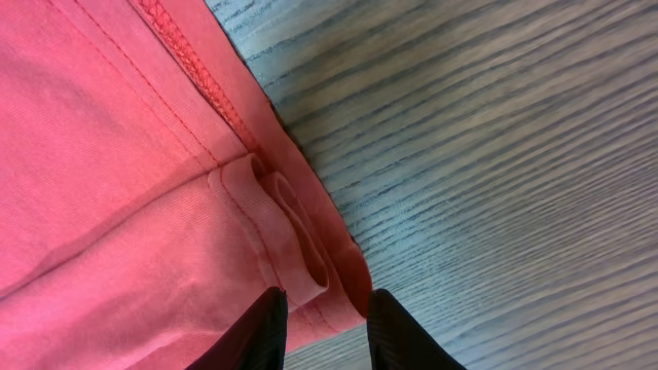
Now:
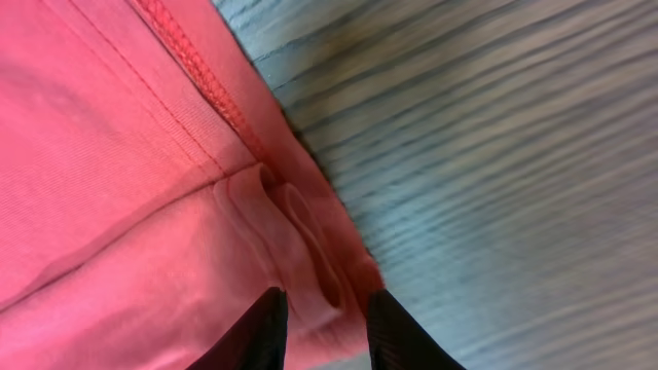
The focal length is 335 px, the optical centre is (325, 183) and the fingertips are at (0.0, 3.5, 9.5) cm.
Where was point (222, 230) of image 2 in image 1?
[216, 216]
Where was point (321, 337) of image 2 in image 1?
[308, 316]
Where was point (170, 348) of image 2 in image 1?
[165, 330]
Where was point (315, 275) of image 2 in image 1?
[302, 257]
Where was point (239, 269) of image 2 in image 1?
[231, 253]
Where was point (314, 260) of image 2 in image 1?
[301, 243]
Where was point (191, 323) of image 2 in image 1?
[186, 305]
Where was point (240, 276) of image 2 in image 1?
[232, 259]
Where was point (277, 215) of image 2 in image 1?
[267, 201]
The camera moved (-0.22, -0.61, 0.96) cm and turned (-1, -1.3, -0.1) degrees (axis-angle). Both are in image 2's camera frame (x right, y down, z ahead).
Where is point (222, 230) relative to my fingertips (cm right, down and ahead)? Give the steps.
Match in image 1: (216, 216)
Lens distortion: small
Without the rotation = (216, 216) rotated by (1, 1.3, 0.1) degrees = (224, 210)
Shift in y = 210 - 230 = -20 px
Pixels from centre = 210 - 183 = 27 px
Depth = (focal length * move down - pixels from centre * move ahead) / shift = (335 * (-0.61) - 27 * 0.96) / (-20) = (-204.35 - 25.92) / (-20) = -230.27 / (-20) = 11.5 cm
Right of the camera = (x - centre x) * depth / focal length = (222 - 325) * 11.5 / 335 = -3.5 cm
Down from the camera = (y - centre y) * depth / focal length = (230 - 183) * 11.5 / 335 = 1.6 cm
From the fingertips = (right, down, depth) - fingertips = (-3.5, 1.6, 11.5) - (0.0, 3.5, 9.5) = (-3.5, -1.9, 2.0) cm
If I closed now, would that point be between the fingertips? no
